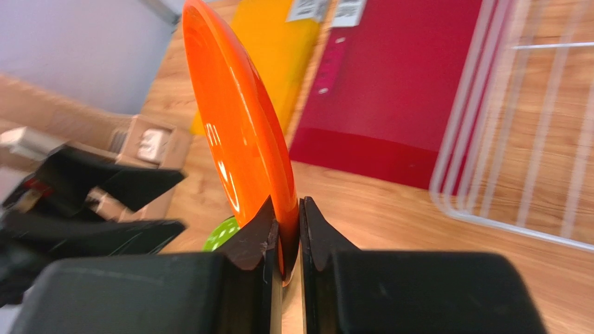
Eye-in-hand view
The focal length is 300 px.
Question: Estimate the distance between the camera and the surface at (74, 241).
Answer: It's roughly 22.3 cm from the lens.

Question: How far is the surface at (339, 172) from where the picture was taken?
Answer: About 40.4 cm from the camera.

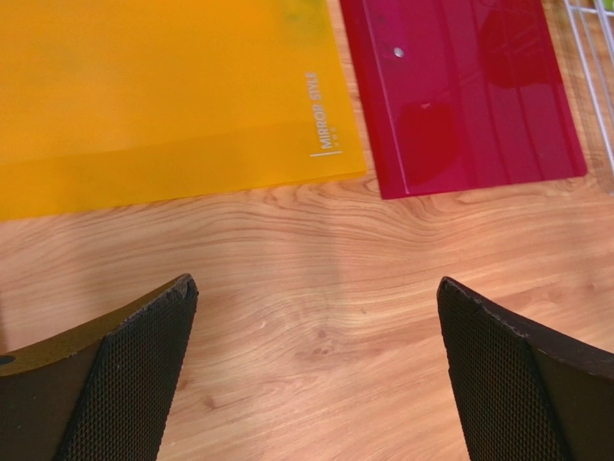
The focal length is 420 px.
Question: Estimate the distance between the camera and the surface at (368, 21).
Answer: It's roughly 31.3 cm from the lens.

Question: How far is the surface at (11, 145) from where the picture was taken?
Answer: About 21.8 cm from the camera.

